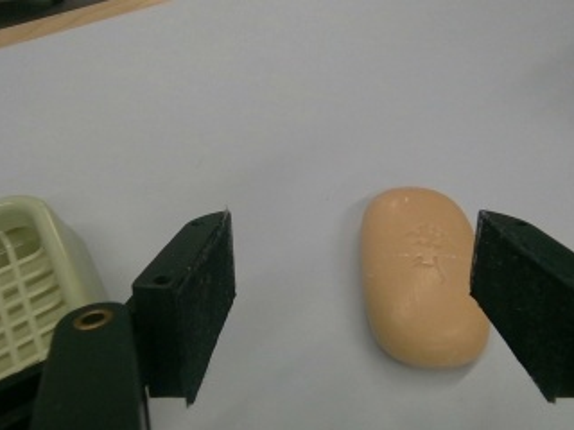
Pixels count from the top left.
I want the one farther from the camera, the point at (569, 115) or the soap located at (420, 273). The point at (569, 115)
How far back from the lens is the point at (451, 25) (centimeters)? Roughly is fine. 33 centimeters
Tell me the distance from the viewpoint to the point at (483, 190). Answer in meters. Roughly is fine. 0.22 meters
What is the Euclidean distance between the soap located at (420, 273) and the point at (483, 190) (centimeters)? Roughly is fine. 9 centimeters
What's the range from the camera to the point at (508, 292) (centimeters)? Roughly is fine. 8 centimeters
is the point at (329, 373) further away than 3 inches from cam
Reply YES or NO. YES
